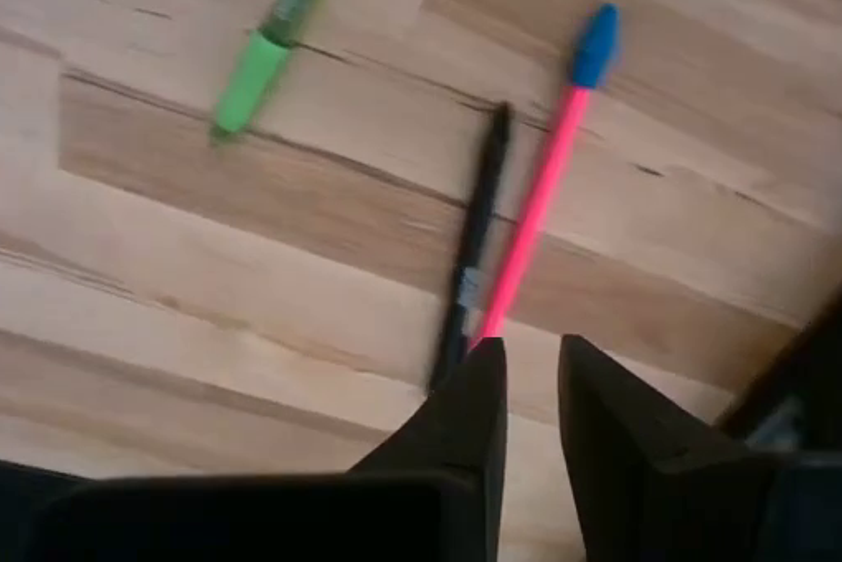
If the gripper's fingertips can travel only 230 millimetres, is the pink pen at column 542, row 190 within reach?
Yes
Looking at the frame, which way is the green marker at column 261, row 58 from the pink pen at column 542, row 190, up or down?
Up
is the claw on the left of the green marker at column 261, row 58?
No
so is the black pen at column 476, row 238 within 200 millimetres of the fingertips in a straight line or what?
Yes
